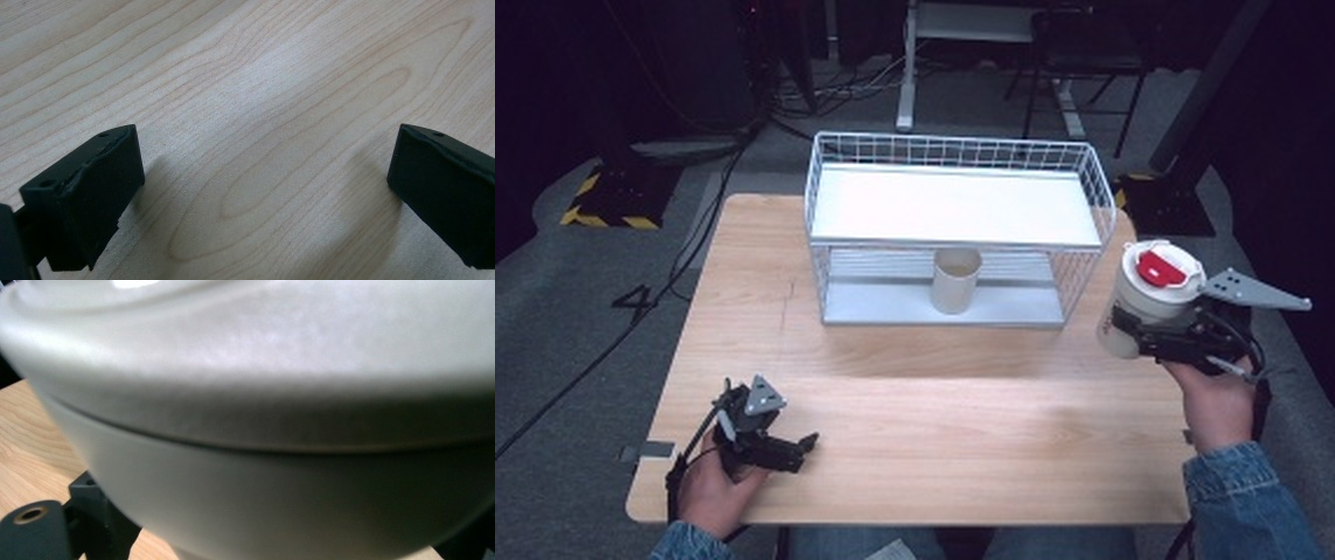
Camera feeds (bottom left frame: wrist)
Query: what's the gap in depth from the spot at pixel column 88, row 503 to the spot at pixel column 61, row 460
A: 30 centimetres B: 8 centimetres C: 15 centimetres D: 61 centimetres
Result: A
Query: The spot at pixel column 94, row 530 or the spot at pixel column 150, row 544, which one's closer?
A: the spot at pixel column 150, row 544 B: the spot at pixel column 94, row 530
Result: B
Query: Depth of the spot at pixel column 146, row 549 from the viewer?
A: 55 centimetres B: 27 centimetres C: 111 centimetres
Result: B
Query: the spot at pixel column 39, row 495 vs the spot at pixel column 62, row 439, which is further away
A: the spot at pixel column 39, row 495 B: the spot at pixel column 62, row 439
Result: B
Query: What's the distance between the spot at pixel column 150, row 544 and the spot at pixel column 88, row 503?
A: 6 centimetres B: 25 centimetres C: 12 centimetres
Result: B
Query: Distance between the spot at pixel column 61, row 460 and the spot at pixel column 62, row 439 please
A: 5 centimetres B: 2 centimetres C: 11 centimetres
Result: A
